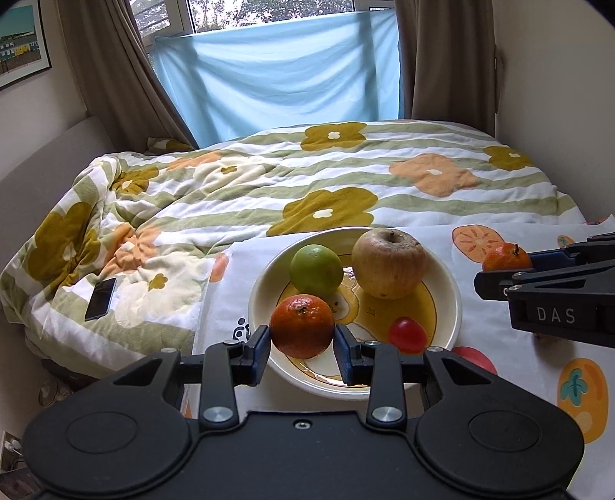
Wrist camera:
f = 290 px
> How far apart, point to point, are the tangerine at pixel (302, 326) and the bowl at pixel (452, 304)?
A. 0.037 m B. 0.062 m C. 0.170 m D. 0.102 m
C
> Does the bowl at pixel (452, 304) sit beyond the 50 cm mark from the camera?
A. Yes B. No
B
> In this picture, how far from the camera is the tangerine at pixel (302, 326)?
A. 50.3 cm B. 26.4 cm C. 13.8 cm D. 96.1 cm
C
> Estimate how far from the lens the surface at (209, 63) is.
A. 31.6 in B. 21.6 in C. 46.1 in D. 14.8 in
C
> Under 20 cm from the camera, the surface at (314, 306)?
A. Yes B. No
A
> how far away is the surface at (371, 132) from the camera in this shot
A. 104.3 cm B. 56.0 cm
A
